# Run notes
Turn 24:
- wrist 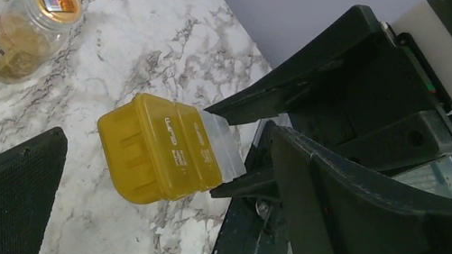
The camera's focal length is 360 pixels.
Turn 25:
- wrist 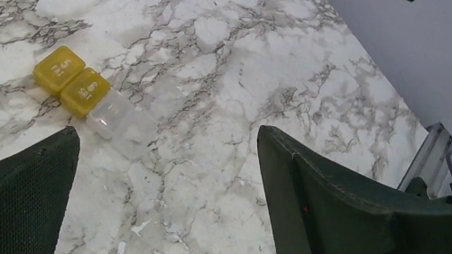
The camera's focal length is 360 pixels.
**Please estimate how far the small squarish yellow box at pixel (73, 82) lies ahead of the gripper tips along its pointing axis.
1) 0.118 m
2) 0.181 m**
1

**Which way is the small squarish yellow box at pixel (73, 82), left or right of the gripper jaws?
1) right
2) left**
2

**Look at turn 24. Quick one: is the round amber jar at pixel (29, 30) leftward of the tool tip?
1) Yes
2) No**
1

